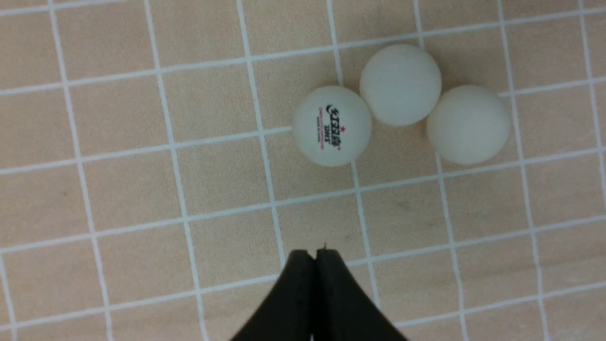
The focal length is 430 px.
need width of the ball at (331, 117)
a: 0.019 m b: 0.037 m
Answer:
b
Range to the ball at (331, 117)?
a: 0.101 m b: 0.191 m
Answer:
b
